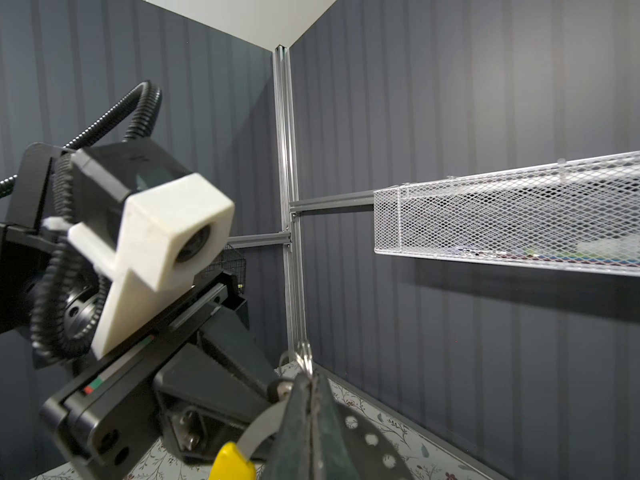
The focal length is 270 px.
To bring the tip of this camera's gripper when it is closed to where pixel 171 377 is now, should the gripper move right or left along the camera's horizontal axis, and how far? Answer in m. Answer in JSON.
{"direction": "left", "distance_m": 0.060}

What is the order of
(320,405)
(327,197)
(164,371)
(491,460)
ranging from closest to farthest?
1. (320,405)
2. (164,371)
3. (491,460)
4. (327,197)

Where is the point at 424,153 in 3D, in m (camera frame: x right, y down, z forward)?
(0.207, -0.162, 0.540)

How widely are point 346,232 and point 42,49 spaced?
750 mm

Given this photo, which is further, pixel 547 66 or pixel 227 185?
pixel 227 185

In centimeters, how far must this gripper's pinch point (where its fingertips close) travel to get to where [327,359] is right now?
79.8

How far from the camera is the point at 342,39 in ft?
2.225

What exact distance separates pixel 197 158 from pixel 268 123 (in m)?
0.259

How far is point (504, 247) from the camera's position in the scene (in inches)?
14.94

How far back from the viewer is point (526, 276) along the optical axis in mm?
431

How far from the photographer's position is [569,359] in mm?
401

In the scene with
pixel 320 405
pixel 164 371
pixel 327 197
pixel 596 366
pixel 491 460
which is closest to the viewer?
pixel 320 405

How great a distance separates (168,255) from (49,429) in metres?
0.084

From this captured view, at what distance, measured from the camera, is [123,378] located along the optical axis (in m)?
0.111

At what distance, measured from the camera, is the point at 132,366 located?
116mm

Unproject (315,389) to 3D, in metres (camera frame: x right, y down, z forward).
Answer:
(-0.002, 0.042, 0.082)

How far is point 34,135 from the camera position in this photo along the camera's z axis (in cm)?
51.8

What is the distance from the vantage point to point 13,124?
499mm

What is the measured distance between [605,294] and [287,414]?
48.5 cm

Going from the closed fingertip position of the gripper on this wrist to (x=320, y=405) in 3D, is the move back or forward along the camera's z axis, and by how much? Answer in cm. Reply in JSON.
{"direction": "back", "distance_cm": 1.9}

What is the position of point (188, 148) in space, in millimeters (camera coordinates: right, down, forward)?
(-352, -229, 702)

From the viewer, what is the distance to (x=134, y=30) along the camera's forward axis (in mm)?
619

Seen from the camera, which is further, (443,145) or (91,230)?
(443,145)

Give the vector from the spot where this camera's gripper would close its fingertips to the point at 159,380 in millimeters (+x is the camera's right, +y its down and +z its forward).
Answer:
(-64, 7, 17)

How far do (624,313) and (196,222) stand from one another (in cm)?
51.4
